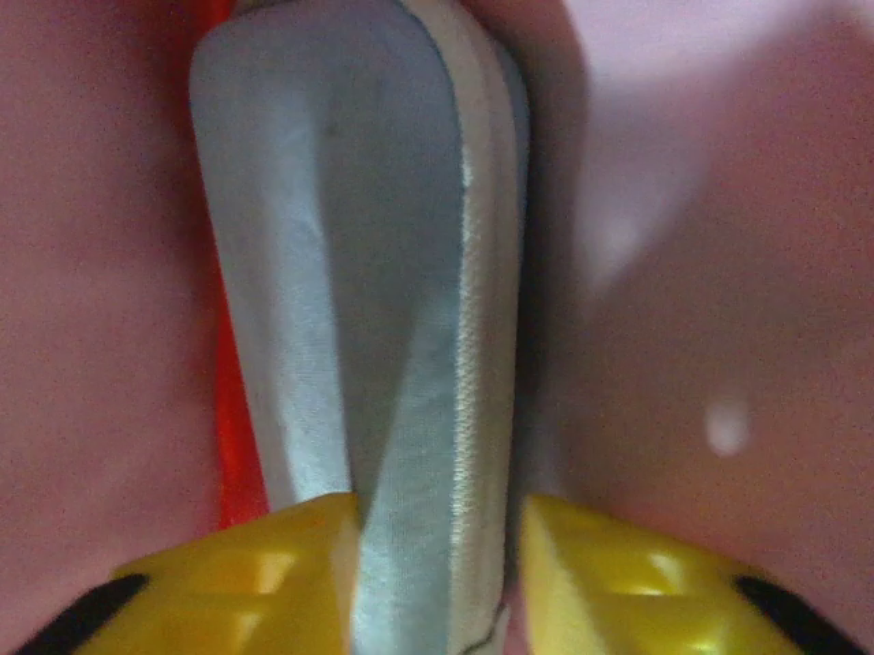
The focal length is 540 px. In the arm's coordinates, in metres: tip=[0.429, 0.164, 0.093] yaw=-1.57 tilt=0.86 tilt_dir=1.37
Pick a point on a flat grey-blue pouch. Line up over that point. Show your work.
Flat grey-blue pouch: at (369, 273)
Where the gripper would land: (442, 519)
Gap right in the image ≈ -0.003 m
Gap up in the image ≈ 0.046 m
Image right, in the arm's axes = (cos(yaw), sin(yaw)) = (cos(-1.57), sin(-1.57)) = (0.001, -1.000)
Image up, in the arm's axes = (-sin(yaw), cos(yaw)) = (1.000, 0.001)
Move = gap right · image right + gap up · image up = -0.003 · (0.001, -1.000) + 0.046 · (1.000, 0.001) = (0.046, 0.003) m
New position = tip + move = (0.429, 0.164) + (0.046, 0.003) = (0.475, 0.167) m
Distance to move = √(0.046² + 0.003²) = 0.046 m
Lined up to begin with (within 0.02 m)? 0.046 ≥ 0.02, so no
